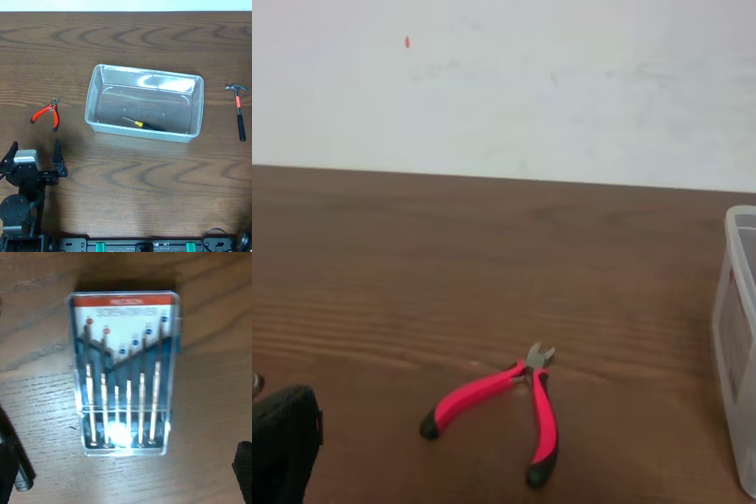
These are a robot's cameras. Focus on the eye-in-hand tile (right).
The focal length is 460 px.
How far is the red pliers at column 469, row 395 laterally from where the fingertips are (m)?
left 0.046 m
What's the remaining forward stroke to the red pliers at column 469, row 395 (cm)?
15.3 cm
